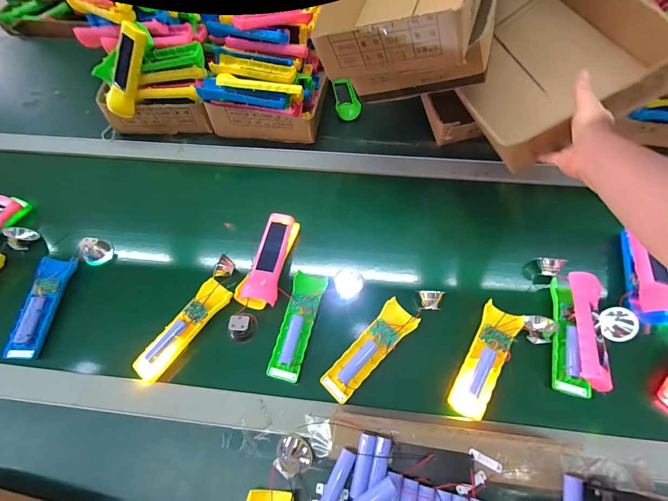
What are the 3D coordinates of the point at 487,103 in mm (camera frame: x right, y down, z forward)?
(274, -263, 574)

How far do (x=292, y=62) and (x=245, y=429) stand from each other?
61.7cm

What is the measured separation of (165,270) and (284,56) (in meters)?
0.606

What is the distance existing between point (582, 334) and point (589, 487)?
16.8 centimetres

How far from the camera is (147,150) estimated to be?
25.70 inches

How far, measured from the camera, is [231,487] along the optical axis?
0.377 metres

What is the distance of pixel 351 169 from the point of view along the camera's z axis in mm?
727

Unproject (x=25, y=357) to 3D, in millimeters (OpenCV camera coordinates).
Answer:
(-429, 148, 446)

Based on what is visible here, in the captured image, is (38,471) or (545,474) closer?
(545,474)

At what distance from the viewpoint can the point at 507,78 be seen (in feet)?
1.851

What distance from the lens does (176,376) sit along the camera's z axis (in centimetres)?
46.4

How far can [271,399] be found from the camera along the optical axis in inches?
16.61

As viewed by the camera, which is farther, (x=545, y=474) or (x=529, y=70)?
(x=529, y=70)

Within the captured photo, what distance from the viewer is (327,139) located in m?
0.659

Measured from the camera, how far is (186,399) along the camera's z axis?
459 mm

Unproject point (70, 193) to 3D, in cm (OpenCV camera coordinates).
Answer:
(-78.8, -17.2, 95.9)

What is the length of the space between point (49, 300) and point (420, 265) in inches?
28.44

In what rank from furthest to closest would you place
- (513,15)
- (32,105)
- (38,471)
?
(32,105)
(513,15)
(38,471)

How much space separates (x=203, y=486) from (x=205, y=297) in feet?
0.774

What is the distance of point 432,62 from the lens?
438 millimetres

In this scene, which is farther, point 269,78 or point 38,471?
point 269,78

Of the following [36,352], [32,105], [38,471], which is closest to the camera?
[38,471]

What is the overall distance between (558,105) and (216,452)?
0.681 m
